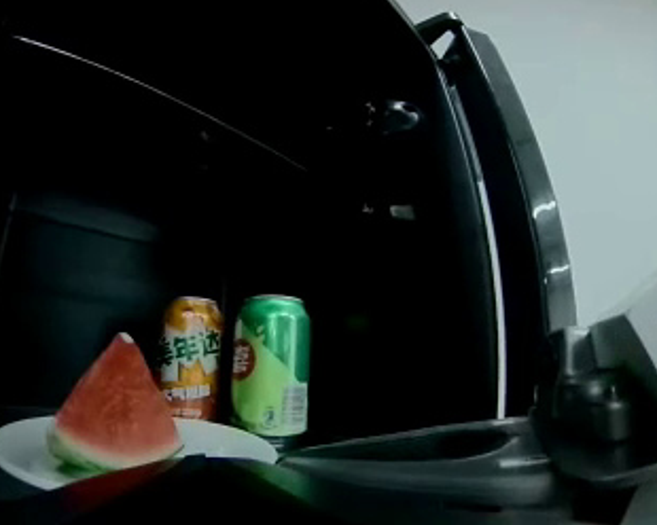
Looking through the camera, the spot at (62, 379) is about 226 mm away.
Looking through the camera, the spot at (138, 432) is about 118 mm away.
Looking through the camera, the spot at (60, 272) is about 250 mm away.
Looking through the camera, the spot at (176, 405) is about 223 mm away.
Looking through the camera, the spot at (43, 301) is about 229 mm away.
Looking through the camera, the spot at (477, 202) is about 255 mm away.
